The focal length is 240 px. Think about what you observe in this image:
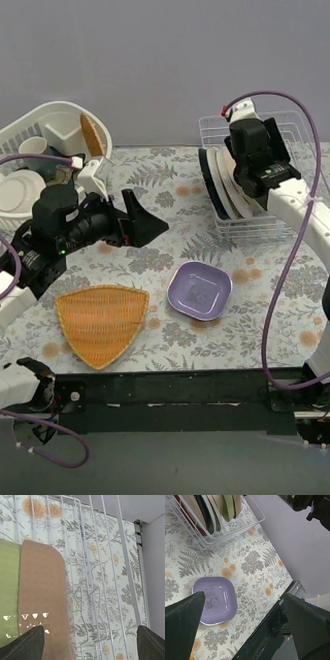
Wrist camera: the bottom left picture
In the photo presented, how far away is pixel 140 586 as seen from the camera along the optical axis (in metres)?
0.535

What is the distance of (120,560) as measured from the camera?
523mm

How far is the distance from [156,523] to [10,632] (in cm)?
51.3

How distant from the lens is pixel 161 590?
0.547 meters

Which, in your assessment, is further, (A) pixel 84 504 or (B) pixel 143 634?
(A) pixel 84 504

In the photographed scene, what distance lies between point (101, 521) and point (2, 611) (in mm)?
391

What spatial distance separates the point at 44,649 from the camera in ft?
0.608

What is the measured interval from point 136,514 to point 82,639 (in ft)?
1.101

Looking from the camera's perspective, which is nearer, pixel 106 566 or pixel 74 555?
pixel 74 555

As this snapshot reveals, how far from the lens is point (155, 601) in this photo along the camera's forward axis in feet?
1.820

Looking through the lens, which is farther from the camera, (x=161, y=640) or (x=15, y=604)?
(x=15, y=604)

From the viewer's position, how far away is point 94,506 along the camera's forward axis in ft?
1.690

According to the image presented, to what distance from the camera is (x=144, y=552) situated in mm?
616

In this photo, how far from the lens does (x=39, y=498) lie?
456 mm

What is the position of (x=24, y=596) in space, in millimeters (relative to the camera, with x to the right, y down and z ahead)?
(-46, 16, 191)

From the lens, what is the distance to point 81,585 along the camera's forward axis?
45.0 centimetres

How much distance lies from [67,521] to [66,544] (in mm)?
51

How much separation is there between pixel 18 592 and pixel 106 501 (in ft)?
1.239

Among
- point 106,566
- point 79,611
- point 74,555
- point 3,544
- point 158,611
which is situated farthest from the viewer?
point 158,611

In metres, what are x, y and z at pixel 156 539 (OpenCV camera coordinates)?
(0.182, -0.093, 0.590)

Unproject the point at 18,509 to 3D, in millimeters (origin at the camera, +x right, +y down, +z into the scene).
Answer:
(-110, -117, 427)

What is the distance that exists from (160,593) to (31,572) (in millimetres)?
413

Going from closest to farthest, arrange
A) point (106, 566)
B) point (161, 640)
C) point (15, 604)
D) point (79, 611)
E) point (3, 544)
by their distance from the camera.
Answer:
point (161, 640), point (15, 604), point (3, 544), point (79, 611), point (106, 566)
